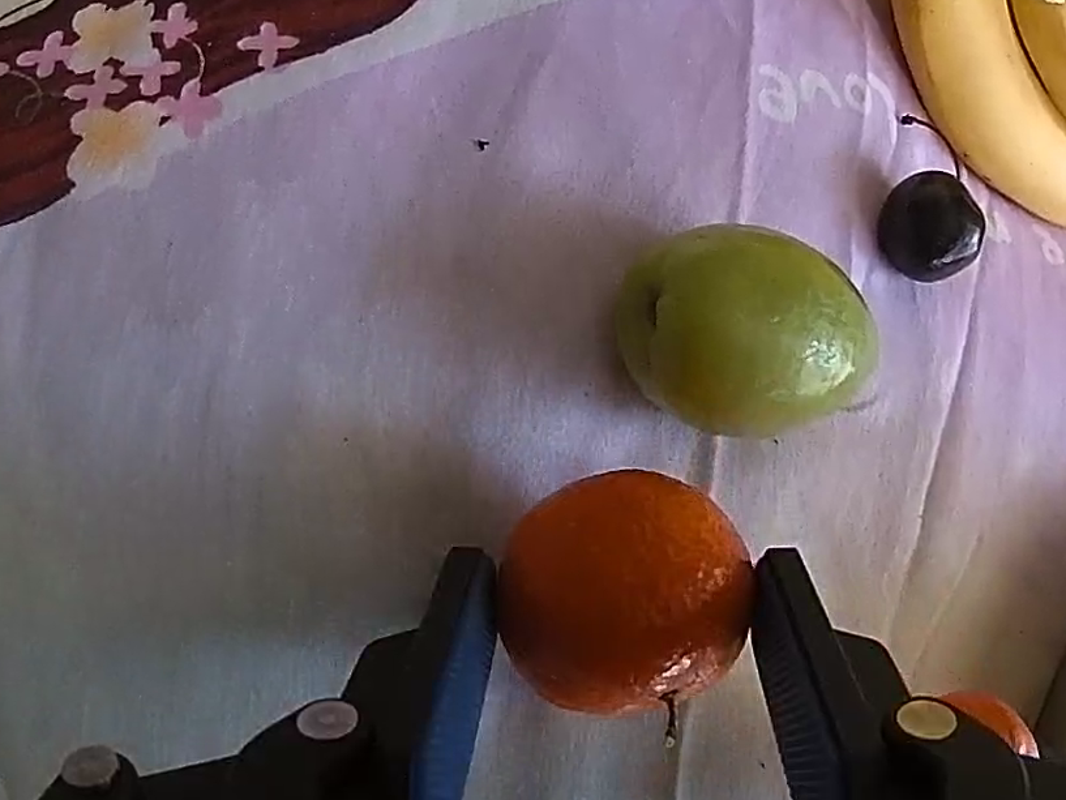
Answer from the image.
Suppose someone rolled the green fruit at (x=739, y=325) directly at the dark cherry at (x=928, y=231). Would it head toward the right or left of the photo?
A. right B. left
A
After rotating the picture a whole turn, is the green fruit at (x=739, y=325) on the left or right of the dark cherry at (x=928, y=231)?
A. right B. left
B
